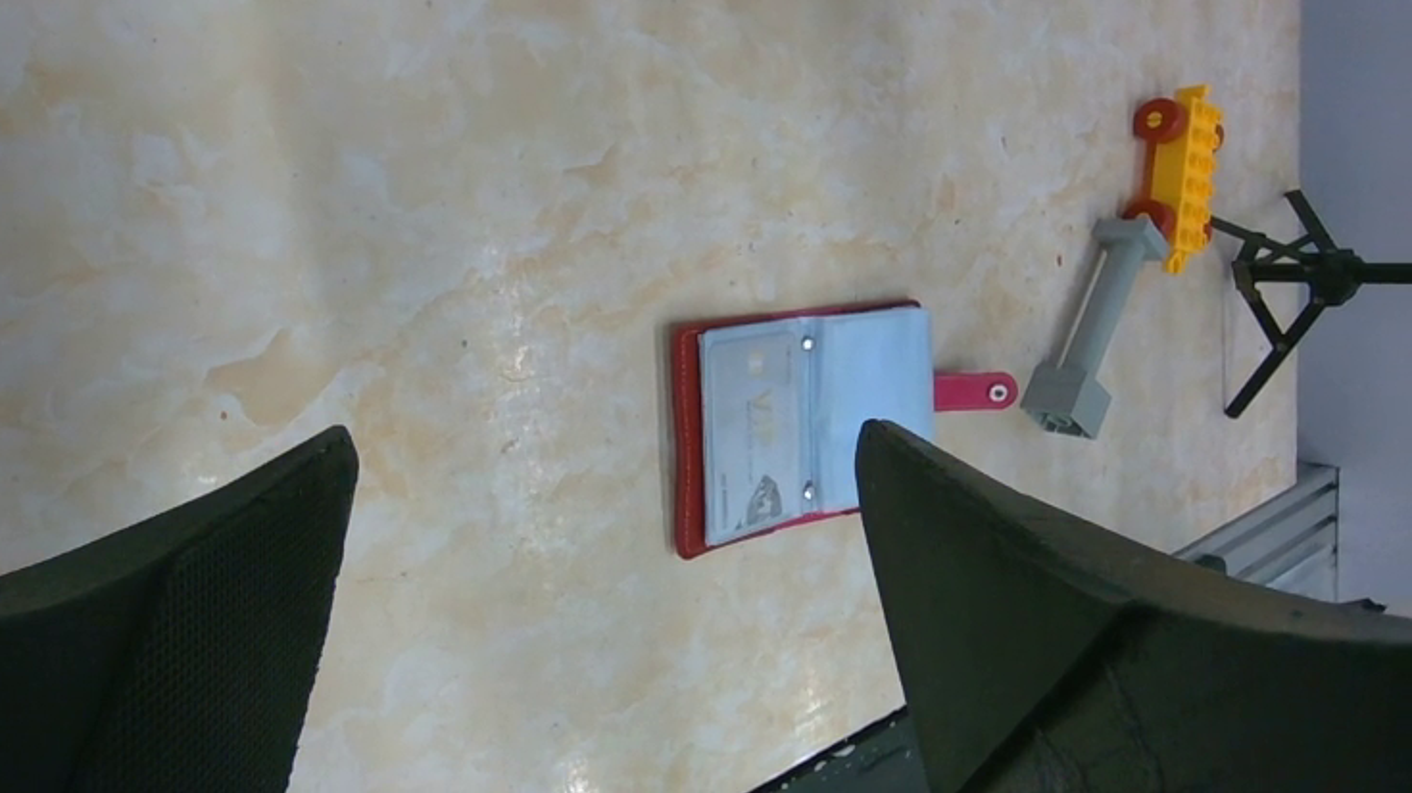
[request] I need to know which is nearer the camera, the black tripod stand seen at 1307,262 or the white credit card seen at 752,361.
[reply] the white credit card
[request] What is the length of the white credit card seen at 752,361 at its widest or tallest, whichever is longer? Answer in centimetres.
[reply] approximately 9.4 cm
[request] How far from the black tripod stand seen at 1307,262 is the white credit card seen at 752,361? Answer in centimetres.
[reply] approximately 45.6 cm
